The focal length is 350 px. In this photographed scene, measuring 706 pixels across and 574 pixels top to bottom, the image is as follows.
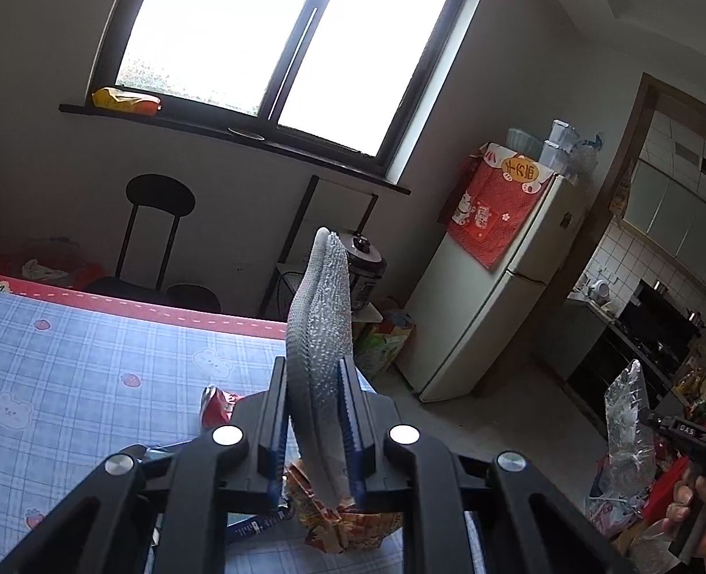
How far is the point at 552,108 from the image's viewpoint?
1779 mm

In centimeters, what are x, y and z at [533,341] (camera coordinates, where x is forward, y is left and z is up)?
(205.4, -117.1, -34.8)

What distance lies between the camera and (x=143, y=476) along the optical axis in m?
0.063

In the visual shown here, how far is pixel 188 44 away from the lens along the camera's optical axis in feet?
3.186

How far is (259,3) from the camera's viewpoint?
996 mm

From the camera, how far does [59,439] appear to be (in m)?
0.276

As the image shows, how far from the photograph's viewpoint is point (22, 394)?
0.927ft

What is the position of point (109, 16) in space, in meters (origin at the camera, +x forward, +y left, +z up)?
(0.664, 0.743, 0.874)

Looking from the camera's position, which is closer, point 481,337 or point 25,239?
point 25,239

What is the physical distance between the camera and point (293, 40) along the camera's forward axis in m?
1.151

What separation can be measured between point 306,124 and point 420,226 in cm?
83.2

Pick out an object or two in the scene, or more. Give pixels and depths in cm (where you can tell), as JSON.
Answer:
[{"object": "black stool", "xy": [157, 235], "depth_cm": 121.7}, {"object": "container", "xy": [627, 424]}]

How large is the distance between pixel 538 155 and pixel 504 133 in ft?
1.458

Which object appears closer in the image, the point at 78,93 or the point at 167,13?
the point at 78,93

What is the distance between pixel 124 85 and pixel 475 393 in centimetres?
247.1

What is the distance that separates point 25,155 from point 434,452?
4.572 ft

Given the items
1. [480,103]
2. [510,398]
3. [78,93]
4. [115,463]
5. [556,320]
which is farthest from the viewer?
[556,320]

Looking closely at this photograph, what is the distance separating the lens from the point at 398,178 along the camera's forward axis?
5.516 ft
